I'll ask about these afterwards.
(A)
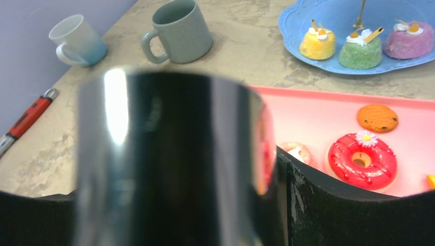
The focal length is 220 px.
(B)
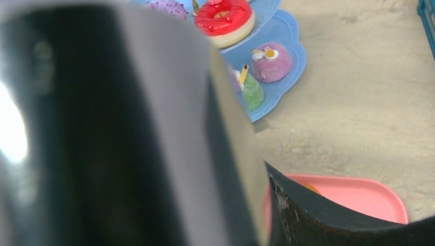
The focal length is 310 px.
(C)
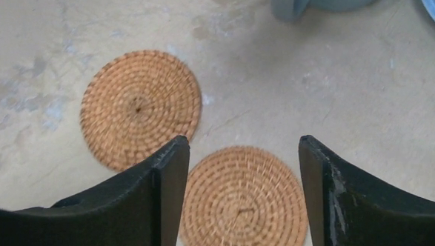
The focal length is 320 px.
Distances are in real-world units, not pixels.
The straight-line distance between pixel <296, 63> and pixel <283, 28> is 3.4 cm.
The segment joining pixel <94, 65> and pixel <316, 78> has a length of 20.2 cm.
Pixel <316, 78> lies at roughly 25.6 cm from the camera.
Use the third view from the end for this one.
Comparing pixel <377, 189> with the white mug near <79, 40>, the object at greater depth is the white mug near <79, 40>.
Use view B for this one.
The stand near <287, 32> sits 44.9 cm from the camera.
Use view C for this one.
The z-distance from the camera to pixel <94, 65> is 30.6 cm.
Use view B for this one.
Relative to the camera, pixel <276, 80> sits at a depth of 41.4 cm.
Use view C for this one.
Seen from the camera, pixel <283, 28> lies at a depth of 27.2 cm.
